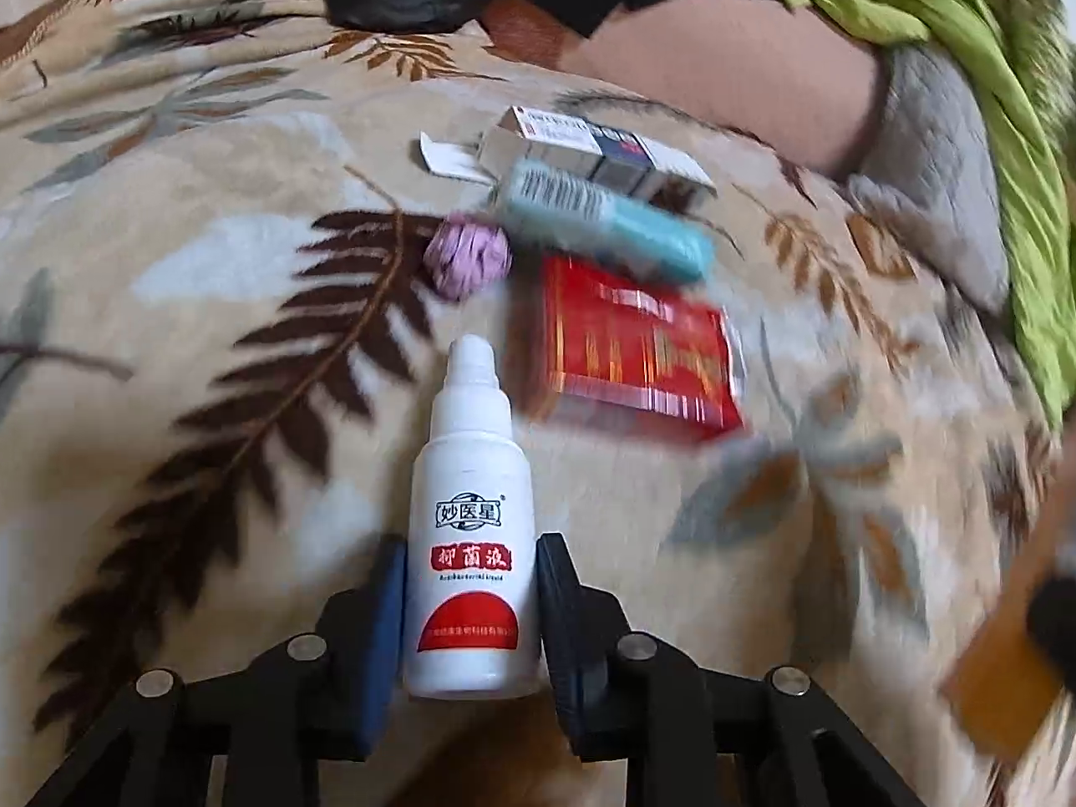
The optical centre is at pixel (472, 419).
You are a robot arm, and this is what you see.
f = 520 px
Query: What translation vector, in centimetres, points from the camera to the white spray bottle? Axes: x forward, y left, z up.
Result: (9.4, 0.0, -4.1)
Query: Estimate the camera-relative 3D coordinates of the red cigarette pack. Units: centimetres. Axes: x forward, y left, z up.
Result: (15.7, -5.0, 1.8)
